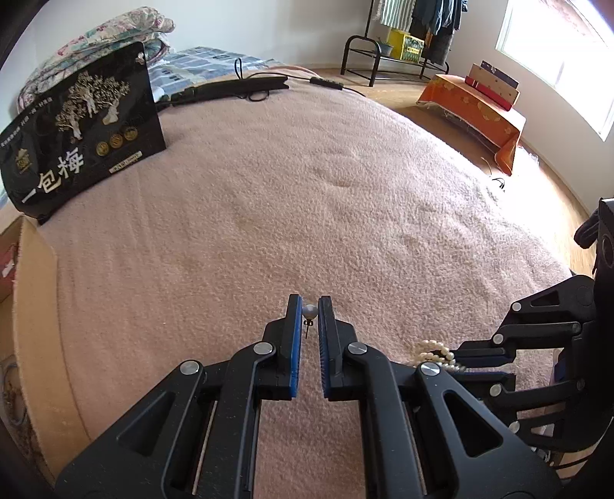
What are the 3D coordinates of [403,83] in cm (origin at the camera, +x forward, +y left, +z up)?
(171.9, -89.9, 149.1)

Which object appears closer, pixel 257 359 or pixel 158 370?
pixel 257 359

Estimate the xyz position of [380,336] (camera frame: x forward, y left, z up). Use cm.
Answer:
(14.0, -4.7, -6.1)

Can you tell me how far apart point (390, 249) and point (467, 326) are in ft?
0.300

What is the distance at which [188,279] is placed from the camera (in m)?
0.148

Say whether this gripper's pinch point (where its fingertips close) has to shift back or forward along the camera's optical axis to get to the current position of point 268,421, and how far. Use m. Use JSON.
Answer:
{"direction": "back", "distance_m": 0.027}

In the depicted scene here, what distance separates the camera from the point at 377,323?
0.145 meters

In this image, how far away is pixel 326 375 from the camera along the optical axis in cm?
7.1

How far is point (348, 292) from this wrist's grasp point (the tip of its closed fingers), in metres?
0.038

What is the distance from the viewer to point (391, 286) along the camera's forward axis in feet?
0.533

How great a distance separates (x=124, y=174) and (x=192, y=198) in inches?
4.71

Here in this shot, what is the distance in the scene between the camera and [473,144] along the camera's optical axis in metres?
1.123

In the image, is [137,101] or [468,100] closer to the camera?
[137,101]

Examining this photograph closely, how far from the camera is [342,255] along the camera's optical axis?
17.3 centimetres

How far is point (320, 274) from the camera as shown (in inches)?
6.38

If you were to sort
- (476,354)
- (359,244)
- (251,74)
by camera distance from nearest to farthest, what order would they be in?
1. (476,354)
2. (359,244)
3. (251,74)

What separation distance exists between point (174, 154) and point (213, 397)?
25.8cm

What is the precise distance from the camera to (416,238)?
7.55 inches

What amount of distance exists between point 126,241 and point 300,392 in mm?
178

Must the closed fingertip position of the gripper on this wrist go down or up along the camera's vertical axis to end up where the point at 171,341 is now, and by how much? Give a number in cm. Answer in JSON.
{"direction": "down", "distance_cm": 2.7}

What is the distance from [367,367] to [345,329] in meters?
0.025

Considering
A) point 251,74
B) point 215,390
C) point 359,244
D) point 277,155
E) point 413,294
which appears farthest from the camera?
point 251,74

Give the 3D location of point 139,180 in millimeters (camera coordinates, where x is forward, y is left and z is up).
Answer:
(202, 180, 67)

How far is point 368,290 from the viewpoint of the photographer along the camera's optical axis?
159 mm

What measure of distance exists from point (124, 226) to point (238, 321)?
14.0cm

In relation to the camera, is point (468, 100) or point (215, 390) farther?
point (468, 100)

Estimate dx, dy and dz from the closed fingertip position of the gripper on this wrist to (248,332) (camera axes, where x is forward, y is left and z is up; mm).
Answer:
(3, 36, -20)
